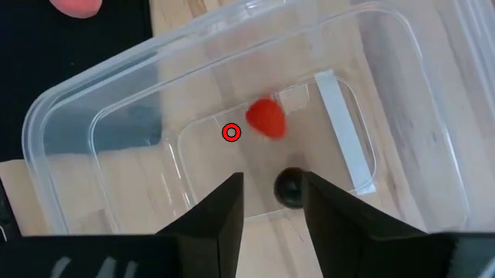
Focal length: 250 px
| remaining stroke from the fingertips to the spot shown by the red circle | 7.3 centimetres |
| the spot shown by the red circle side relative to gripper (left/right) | left |
